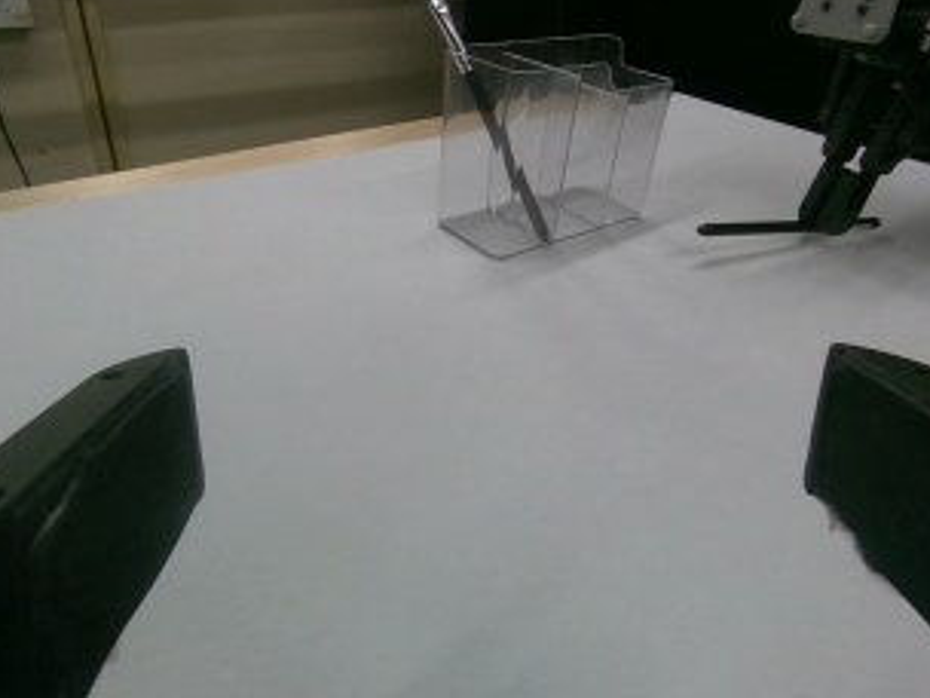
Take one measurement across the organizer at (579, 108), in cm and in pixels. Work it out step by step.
True size ≈ 12.1 cm
Opposite edges: (555, 38), (555, 240)
Apparent size = 240 − 38 = 202 px
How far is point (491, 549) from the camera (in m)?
0.206
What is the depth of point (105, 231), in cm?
37.0
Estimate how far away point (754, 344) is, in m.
0.313
